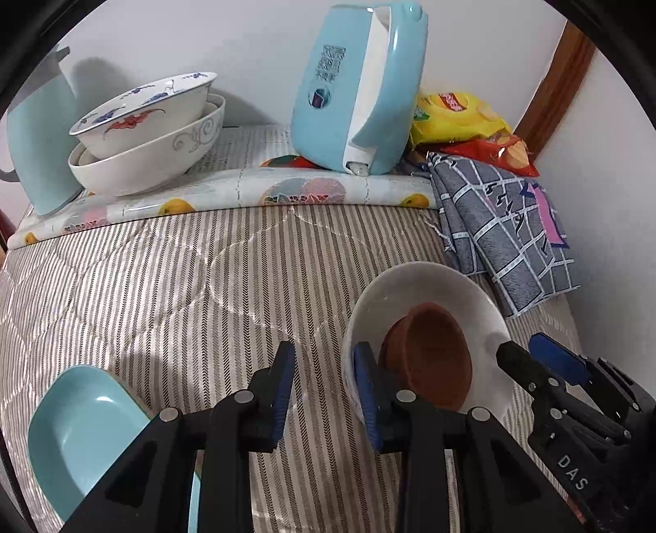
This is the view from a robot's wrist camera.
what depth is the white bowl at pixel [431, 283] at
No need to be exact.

approx. 6 inches

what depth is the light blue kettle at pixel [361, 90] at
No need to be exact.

approx. 7 inches

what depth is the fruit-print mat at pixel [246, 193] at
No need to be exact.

approx. 8 inches

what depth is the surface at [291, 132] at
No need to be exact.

approx. 10 inches

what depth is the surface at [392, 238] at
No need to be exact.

approx. 9 inches

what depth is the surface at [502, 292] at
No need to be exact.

approx. 8 inches

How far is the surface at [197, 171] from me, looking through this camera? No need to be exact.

approx. 10 inches

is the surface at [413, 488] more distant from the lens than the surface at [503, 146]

no

